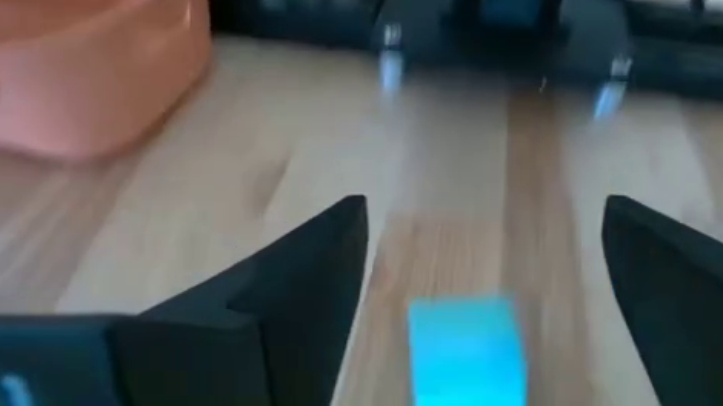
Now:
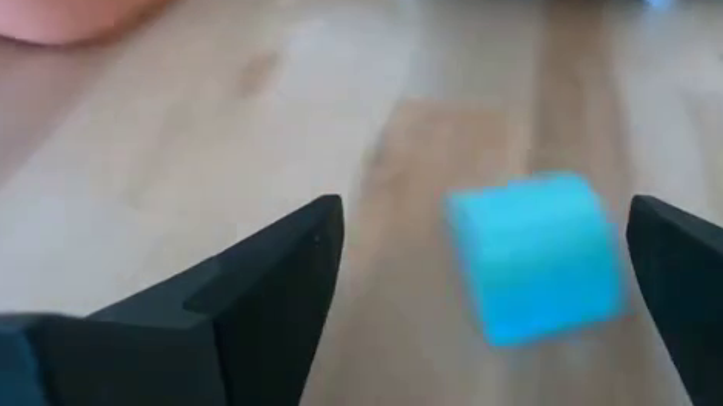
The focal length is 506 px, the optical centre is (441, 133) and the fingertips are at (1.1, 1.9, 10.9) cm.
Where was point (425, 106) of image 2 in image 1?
[411, 220]
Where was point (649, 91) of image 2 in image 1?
[595, 202]
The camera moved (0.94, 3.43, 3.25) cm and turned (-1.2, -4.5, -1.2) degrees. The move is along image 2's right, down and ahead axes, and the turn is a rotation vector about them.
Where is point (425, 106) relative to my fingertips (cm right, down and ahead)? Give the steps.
In image 1: (411, 220)
Lens distortion: small
With the camera's turn undone = (411, 220) rotated by (1.2, 4.5, 1.2) degrees = (449, 209)
Parallax in y = 209 - 106 = 103 px
Pixels from centre = 209 - 133 = 76 px
Depth = (focal length * move down - pixels from centre * move ahead) / parallax = (506 * 3.43 - 76 * 3.25) / 103 = (1735.58 - 247) / 103 = 1488.58 / 103 = 14.5 cm
Right of the camera = (x - centre x) * depth / focal length = (425 - 441) * 14.5 / 506 = -0.5 cm
Down from the camera = (y - centre y) * depth / focal length = (106 - 133) * 14.5 / 506 = -0.8 cm
Offset = (right, down, depth) - fingertips = (-0.5, -0.8, 14.5) - (1.1, 1.9, 10.9) = (-1.6, -2.7, 3.6) cm
Between the fingers? no
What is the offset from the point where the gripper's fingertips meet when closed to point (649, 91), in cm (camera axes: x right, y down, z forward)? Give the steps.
In image 1: (595, 202)
Lens distortion: small
With the camera's turn undone = (595, 202) rotated by (1.2, 4.5, 1.2) degrees = (638, 197)
Parallax in y = 197 - 91 = 106 px
Pixels from centre = 197 - 133 = 64 px
Depth = (focal length * move down - pixels from centre * move ahead) / parallax = (506 * 3.43 - 64 * 3.25) / 106 = (1735.58 - 208) / 106 = 1527.58 / 106 = 14.4 cm
Right of the camera = (x - centre x) * depth / focal length = (649 - 441) * 14.4 / 506 = 5.9 cm
Down from the camera = (y - centre y) * depth / focal length = (91 - 133) * 14.4 / 506 = -1.2 cm
Offset = (right, down, depth) - fingertips = (5.9, -1.2, 14.4) - (1.1, 1.9, 10.9) = (4.8, -3.1, 3.5) cm
Between the fingers? no
